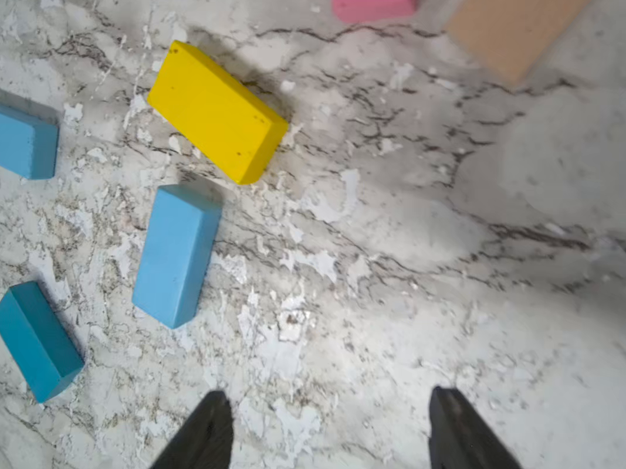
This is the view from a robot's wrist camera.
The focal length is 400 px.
Q1. Quick one: lateral offset from the jaws to the light blue block @ (183, 214)?
A: 0.063 m to the left
B: 0.063 m to the right
A1. A

Q2. In the picture from the camera on the wrist, what's the up/down difference between the yellow block @ (199, 97) and the gripper's direction line?
A: 0.046 m up
B: 0.046 m down
A2. A

Q3. Robot, how far forward along the approach axis is the yellow block @ (199, 97) from your fingertips?
A: 0.172 m
B: 0.063 m
C: 0.105 m
A3. C

Q4. Identify whether the yellow block @ (199, 97) is left or right of the gripper in the image.
A: left
B: right
A4. A

